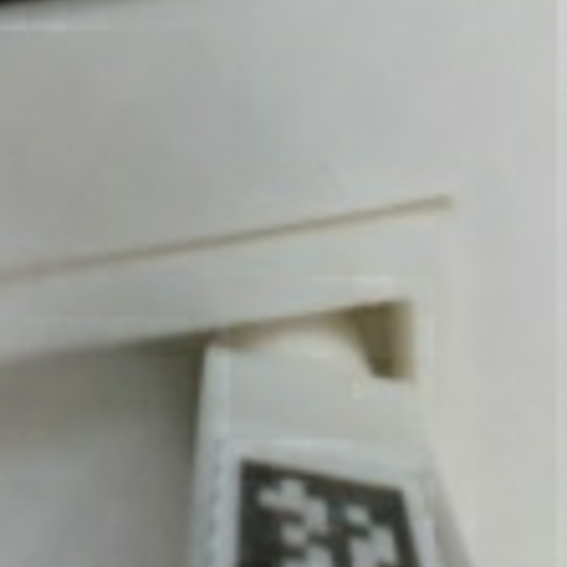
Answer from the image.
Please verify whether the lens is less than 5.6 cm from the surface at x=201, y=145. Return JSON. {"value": false}
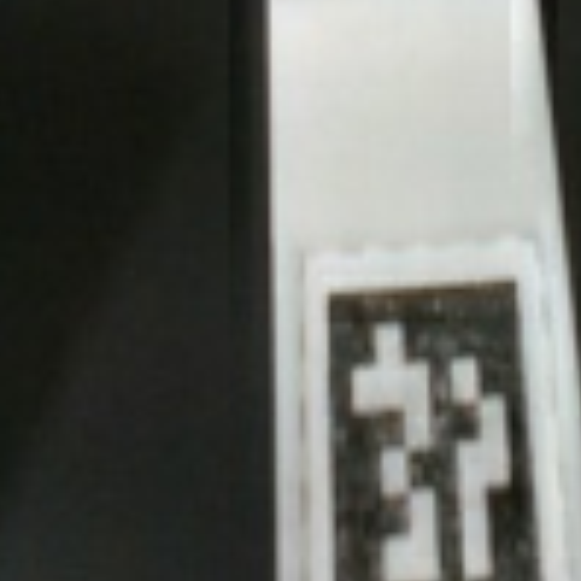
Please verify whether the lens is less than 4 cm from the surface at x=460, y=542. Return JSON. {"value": false}
